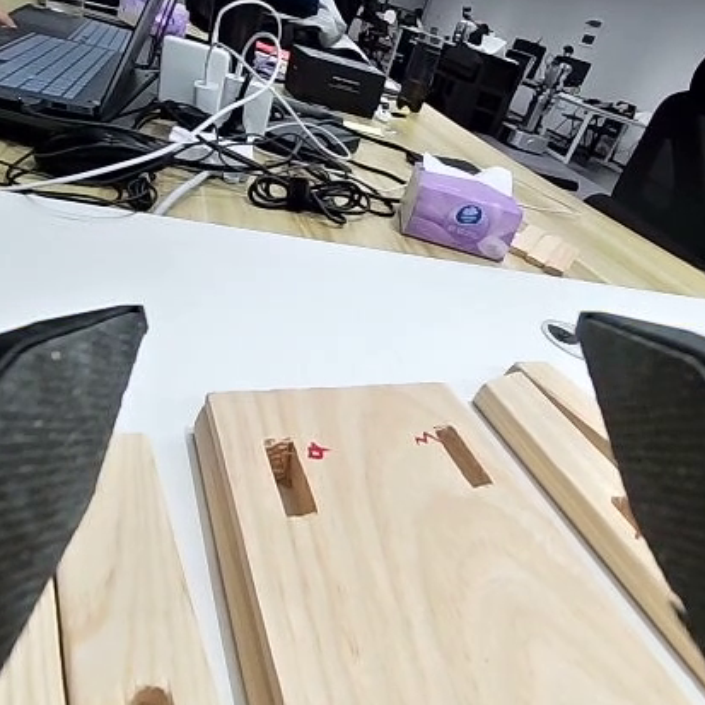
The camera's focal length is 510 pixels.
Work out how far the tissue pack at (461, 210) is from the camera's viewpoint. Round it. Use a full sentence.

From the lens, the tissue pack at (461, 210) is about 23 in away.

